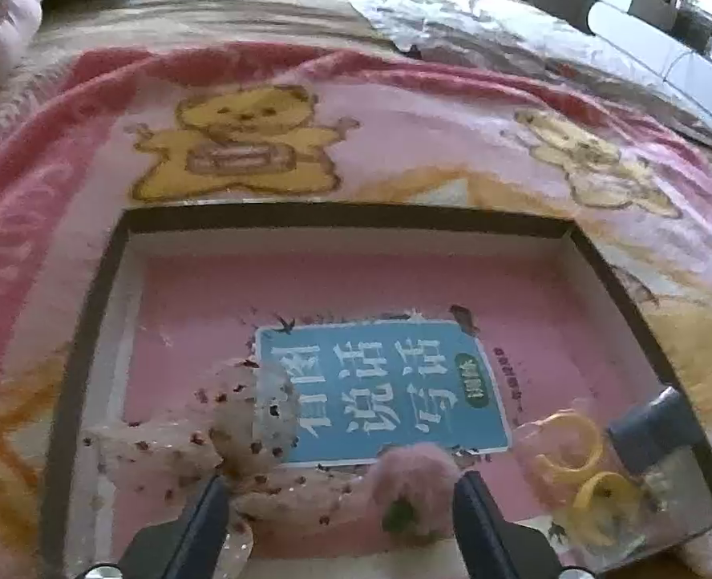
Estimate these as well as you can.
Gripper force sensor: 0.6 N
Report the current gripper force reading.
0.6 N
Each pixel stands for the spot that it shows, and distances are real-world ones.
Let me check the distance from the spot at pixel x=241, y=537 to the spot at pixel x=701, y=226. A rough figure will do.
548 mm
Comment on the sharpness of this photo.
Slightly soft and grainy.
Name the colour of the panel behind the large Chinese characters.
The panel is blue.
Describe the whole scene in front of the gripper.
A shallow open box with a dark rim and a pink inside rests on a soft blanket printed with cartoon bears. Inside the box are a sheer spotted item, a fluffy pink ball, a clear plastic packet with yellow rings and a dark grey-blue object. Two dark gripper fingers reach in from the bottom edge of the photo.
Report the point-to-point distance between the pink pompom at pixel x=413, y=487 and the pink teddy-bear blanket at pixel x=33, y=303. A rough figure will do.
241 mm
